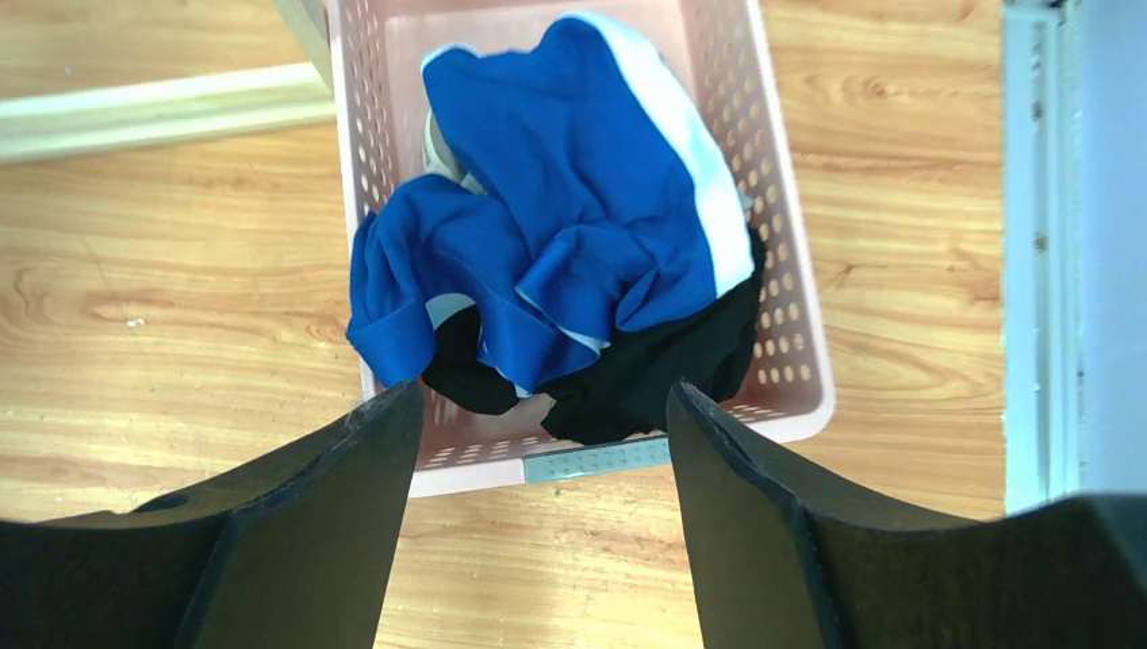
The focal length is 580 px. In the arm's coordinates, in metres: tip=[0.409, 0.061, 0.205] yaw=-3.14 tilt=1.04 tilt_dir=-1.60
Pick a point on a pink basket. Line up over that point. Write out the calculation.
Pink basket: pixel (384, 27)
Where the gripper would land: (542, 411)
Error right in the image ≈ -0.101 m
Error up in the image ≈ 0.235 m
Image right, in the arm's axes = (cos(yaw), sin(yaw)) = (cos(-3.14), sin(-3.14)) = (-1.000, -0.002)
Image up, in the arm's axes = (-sin(yaw), cos(yaw)) = (0.002, -1.000)
Move = error right × image right + error up × image up = -0.101 × (-1.000, -0.002) + 0.235 × (0.002, -1.000) = (0.101, -0.235) m
Goal = tip + move = (0.409, 0.061) + (0.101, -0.235) = (0.510, -0.174) m
Distance to move = √(0.101² + (-0.235)²) = 0.256 m
Lined up already (within 0.02 m)? 0.256 ≥ 0.02, so no
